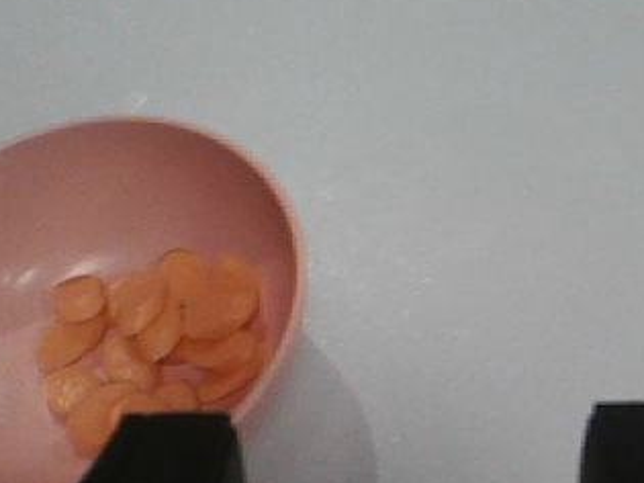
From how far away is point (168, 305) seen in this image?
1.106 ft

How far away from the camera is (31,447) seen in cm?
31.9

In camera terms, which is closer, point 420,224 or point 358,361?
point 358,361

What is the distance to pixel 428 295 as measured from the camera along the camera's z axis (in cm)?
35.0

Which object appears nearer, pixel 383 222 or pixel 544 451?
pixel 544 451

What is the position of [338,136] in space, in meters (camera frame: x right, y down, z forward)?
(0.006, -0.041, 0.395)

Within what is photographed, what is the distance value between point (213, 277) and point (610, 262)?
0.137 metres

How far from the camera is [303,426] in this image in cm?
33.1

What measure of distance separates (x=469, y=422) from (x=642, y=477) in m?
0.225

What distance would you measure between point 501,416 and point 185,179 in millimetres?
130

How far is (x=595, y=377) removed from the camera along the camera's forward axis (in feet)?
1.066

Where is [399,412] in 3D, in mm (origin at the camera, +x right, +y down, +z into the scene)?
(25, 55, 328)

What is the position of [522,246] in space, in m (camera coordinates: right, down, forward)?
(0.072, 0.002, 0.355)

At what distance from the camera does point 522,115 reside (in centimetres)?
38.8

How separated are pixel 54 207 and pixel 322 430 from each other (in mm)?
114

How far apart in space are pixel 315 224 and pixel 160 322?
2.85 inches

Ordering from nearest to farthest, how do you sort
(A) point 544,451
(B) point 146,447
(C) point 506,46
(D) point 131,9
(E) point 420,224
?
(B) point 146,447, (A) point 544,451, (E) point 420,224, (C) point 506,46, (D) point 131,9

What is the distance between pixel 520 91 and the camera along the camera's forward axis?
1.293ft

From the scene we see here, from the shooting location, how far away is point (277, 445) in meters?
0.329

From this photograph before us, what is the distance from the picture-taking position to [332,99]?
40.6cm

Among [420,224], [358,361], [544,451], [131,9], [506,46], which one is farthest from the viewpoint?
[131,9]

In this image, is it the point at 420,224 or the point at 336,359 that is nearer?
the point at 336,359

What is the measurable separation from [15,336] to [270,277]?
0.278 ft
